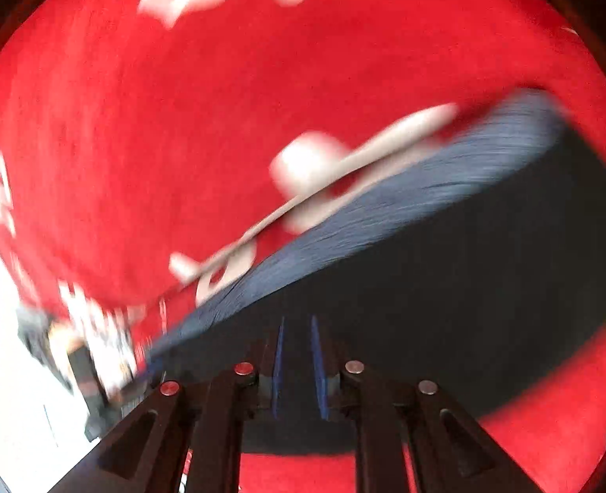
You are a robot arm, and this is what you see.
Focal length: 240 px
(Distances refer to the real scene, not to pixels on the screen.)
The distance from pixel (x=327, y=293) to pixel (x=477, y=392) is 4.4 inches.
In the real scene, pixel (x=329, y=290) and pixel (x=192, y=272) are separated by 7.3 inches, point to point.
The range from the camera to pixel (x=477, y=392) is 3.3 inches.
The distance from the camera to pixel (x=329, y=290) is 5.9 inches.
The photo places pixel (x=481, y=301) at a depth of 3.9 inches.
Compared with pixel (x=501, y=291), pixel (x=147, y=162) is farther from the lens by 2.8 inches.
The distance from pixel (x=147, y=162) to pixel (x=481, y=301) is 9.9 inches.
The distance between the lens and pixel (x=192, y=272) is 10.3 inches.
